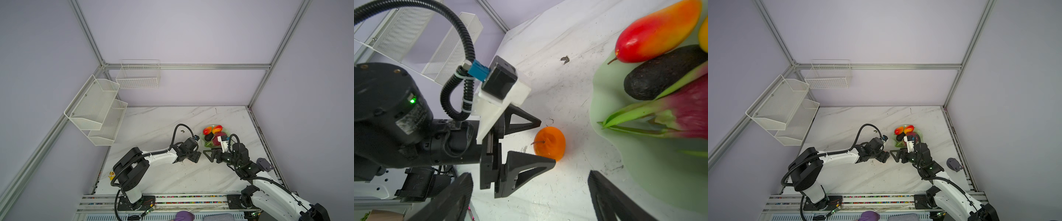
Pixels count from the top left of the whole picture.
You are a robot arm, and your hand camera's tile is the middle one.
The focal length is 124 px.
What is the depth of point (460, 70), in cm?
11.5
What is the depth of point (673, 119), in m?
0.127
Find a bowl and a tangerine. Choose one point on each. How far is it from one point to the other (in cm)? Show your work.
Bowl: pixel (641, 172), depth ≈ 12.1 cm
Tangerine: pixel (550, 143), depth ≈ 21.8 cm
Gap across the image ≈ 7.2 cm
Depth gap = 21.8 - 12.1 = 9.7 cm
Total distance = sqrt(gap across the image^2 + depth gap^2) = sqrt(7.2^2 + 9.7^2) = 12.1 cm
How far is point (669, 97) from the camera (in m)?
0.127
